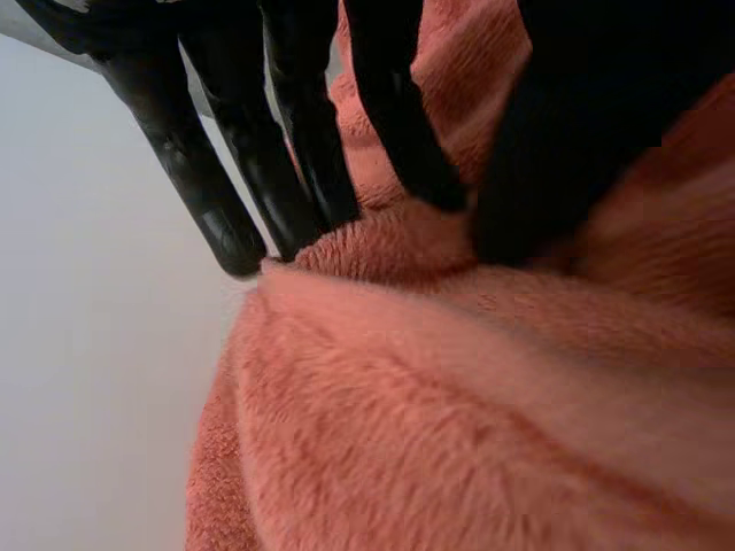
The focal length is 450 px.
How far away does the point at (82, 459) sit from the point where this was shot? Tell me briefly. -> The depth of the point at (82, 459) is 283mm.
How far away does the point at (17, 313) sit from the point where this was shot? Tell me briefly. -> The depth of the point at (17, 313) is 316mm.
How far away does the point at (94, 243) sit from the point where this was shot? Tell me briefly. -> The depth of the point at (94, 243) is 352mm.
